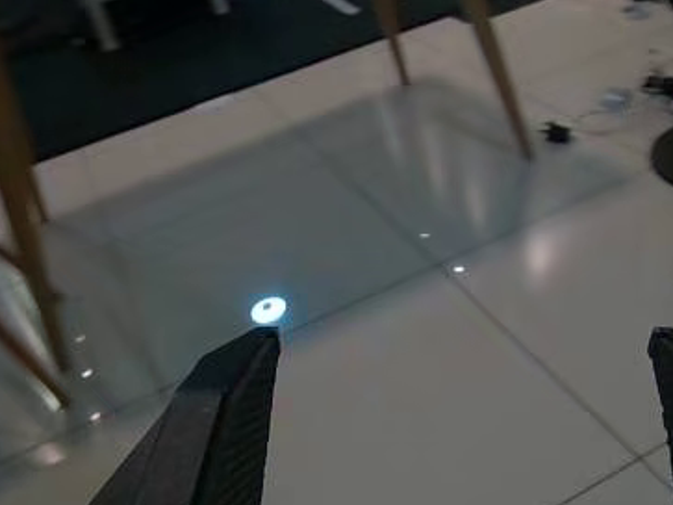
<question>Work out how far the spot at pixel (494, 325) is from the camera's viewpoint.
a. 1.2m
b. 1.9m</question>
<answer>a</answer>
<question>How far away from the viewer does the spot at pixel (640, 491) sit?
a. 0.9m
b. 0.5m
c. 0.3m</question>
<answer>a</answer>
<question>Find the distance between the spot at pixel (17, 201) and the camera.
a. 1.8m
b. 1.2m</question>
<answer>b</answer>
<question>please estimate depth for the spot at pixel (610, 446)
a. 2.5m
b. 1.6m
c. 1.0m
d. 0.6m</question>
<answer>c</answer>
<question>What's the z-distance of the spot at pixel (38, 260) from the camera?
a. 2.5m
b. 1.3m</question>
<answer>b</answer>
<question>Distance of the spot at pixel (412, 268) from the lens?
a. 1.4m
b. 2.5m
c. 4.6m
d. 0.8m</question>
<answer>a</answer>
